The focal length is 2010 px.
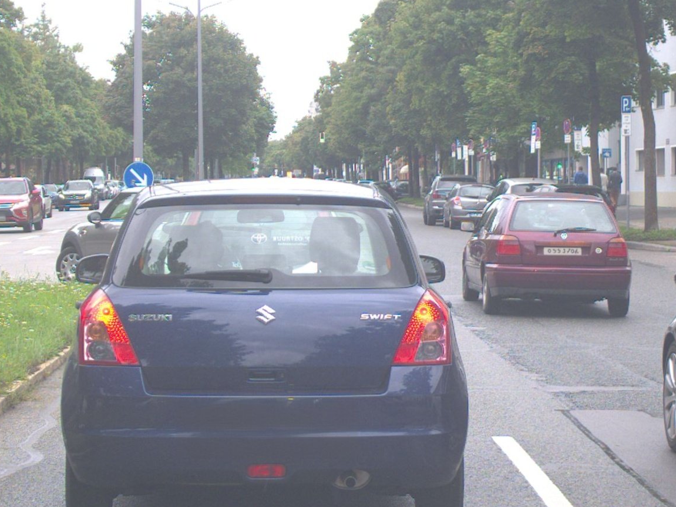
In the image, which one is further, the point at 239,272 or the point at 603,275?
the point at 603,275

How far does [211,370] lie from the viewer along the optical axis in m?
7.88

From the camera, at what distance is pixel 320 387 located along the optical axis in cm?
790

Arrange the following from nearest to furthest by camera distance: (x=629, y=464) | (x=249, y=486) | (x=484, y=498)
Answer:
(x=249, y=486) → (x=484, y=498) → (x=629, y=464)

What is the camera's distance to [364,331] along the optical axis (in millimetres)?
7895

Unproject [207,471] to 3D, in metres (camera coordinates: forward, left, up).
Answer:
(7.92, 0.51, -0.85)

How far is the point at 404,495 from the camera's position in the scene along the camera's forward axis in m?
7.79

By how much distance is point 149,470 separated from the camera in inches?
310

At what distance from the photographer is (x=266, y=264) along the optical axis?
8302mm

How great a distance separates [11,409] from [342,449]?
509 cm

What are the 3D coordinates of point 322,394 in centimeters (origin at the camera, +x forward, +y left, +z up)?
(791, 6, -55)

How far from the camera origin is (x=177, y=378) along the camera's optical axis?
7901mm

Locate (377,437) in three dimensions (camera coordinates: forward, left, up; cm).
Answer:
(788, -16, -71)

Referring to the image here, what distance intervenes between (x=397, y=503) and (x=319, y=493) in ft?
1.71

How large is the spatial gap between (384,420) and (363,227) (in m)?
1.21

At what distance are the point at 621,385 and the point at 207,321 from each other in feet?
24.8

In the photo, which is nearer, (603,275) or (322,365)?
(322,365)

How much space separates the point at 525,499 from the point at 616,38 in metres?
45.4

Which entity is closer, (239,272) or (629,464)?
(239,272)

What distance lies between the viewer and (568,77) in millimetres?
52340

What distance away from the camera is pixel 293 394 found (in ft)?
25.9

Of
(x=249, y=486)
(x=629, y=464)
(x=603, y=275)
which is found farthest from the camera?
(x=603, y=275)

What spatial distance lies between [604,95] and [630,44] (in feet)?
4.94
